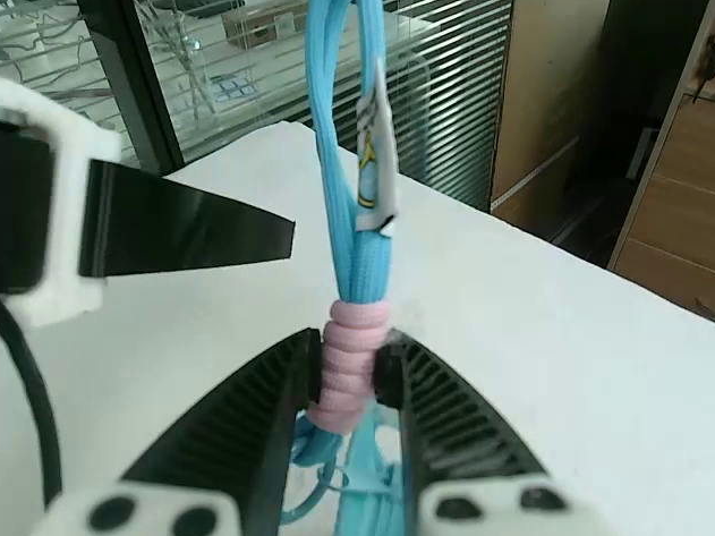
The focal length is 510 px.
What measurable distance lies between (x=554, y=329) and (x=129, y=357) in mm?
373

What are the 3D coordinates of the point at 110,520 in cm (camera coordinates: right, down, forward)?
(-3.3, 3.4, 7.0)

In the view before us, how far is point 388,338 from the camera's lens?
0.134 meters

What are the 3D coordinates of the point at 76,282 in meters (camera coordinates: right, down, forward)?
(-0.058, 0.003, 0.106)

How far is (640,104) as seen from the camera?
1658 mm

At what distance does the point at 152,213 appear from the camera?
4.63 inches

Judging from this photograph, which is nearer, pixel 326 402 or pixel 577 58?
pixel 326 402

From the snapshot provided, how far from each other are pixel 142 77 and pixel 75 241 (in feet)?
1.990

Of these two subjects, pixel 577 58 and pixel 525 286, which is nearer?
pixel 525 286

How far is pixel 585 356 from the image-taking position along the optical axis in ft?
1.384

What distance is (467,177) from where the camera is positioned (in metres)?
1.218

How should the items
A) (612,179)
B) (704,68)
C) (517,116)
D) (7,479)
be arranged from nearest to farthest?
(7,479), (704,68), (517,116), (612,179)

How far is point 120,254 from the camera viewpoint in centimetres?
11.3

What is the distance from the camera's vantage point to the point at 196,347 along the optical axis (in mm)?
456

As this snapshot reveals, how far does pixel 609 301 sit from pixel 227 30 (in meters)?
0.616

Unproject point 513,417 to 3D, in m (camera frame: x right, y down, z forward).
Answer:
(0.118, 0.113, 0.384)

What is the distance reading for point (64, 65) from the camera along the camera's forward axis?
2.047 ft

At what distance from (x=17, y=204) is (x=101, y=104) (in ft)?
2.173

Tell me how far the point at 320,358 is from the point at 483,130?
1.128 m

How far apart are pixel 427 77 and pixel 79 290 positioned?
3.241 ft

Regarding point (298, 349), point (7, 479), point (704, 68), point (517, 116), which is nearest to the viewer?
point (298, 349)

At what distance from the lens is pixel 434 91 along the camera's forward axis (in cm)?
103.1
